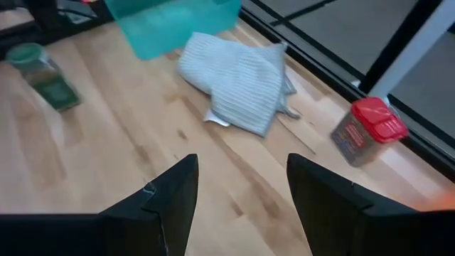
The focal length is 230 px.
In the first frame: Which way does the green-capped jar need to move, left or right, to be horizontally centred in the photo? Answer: right
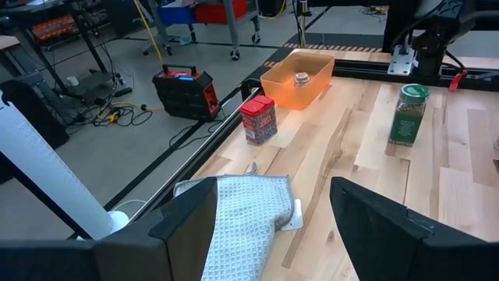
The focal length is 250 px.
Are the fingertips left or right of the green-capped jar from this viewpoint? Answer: left
